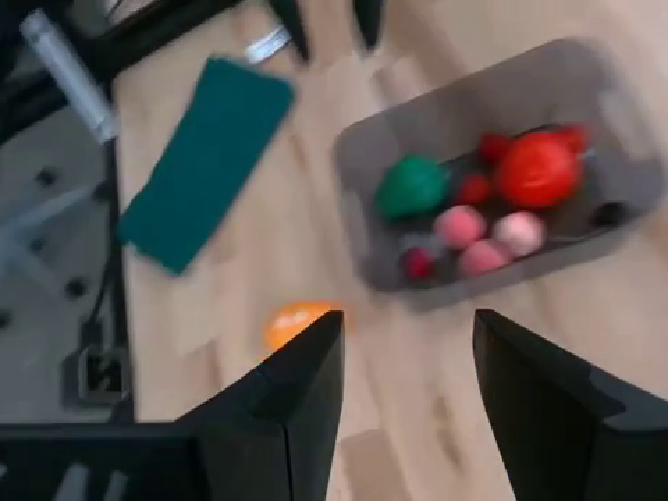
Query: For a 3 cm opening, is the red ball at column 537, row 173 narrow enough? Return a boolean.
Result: False
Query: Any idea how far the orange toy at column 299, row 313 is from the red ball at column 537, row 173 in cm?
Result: 20.6 cm
